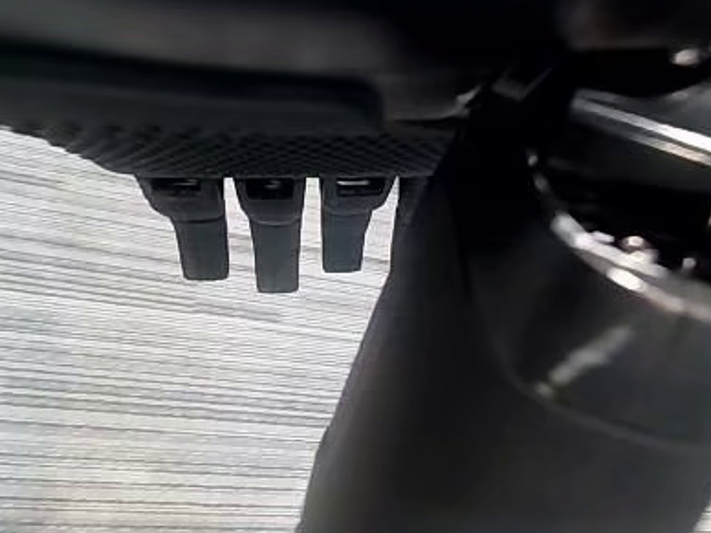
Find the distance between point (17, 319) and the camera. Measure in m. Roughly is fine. 0.49 meters
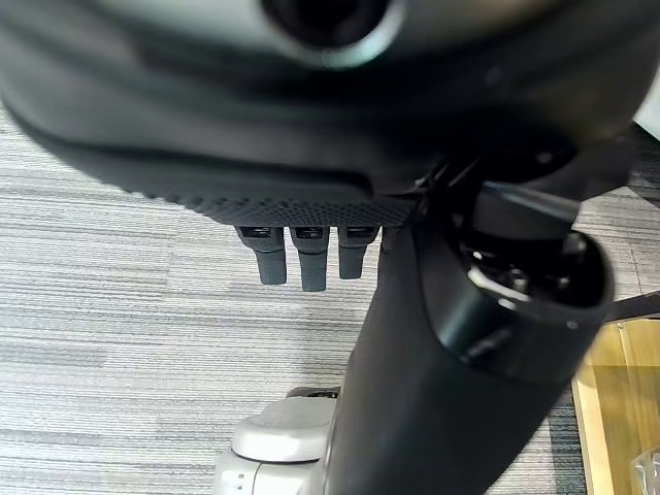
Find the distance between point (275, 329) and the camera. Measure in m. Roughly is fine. 0.57 meters
